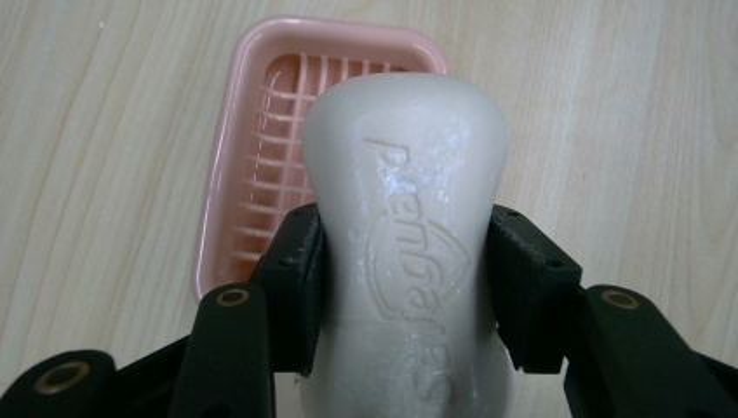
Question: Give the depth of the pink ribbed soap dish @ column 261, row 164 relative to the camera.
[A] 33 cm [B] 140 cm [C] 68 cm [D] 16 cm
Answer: D

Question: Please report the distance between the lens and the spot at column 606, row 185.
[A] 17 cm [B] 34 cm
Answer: A

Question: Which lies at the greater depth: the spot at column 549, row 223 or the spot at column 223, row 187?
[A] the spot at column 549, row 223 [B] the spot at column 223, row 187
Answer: A

